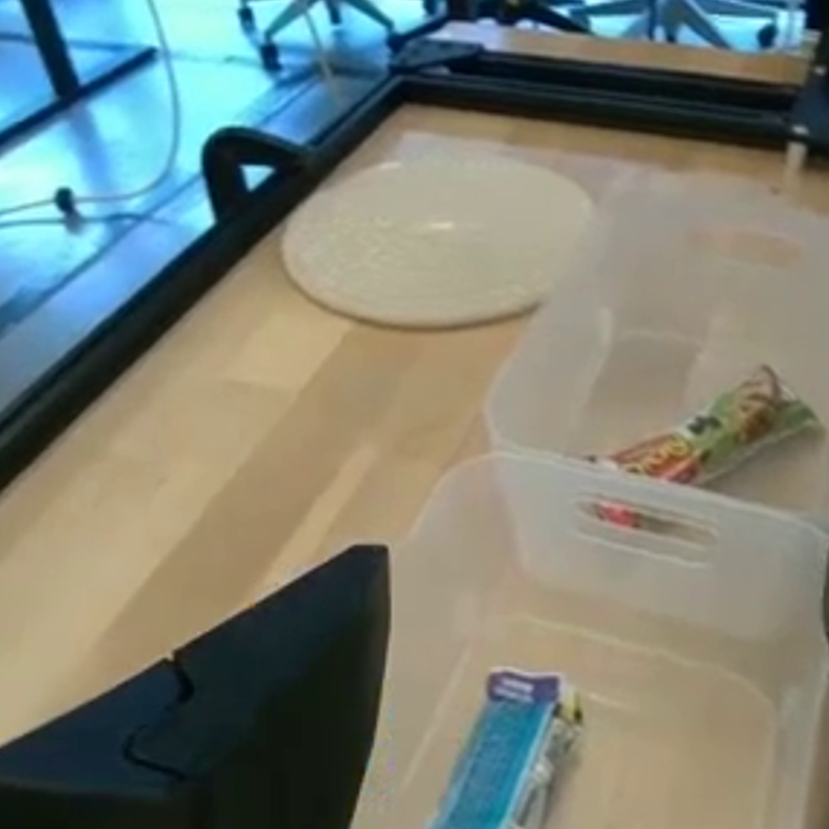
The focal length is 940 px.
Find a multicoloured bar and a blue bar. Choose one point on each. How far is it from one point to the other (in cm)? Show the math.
Multicoloured bar: pixel (702, 436), depth ~ 42.8 cm
Blue bar: pixel (494, 789), depth ~ 30.7 cm
Offset across the image ~ 14.8 cm
Depth offset = 42.8 - 30.7 = 12.1 cm
Total distance = sqrt(offset across the image**2 + depth offset**2) = sqrt(14.8**2 + 12.1**2) = 19.1 cm
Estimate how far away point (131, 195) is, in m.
2.69
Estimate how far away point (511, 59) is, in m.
0.79
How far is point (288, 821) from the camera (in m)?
0.07
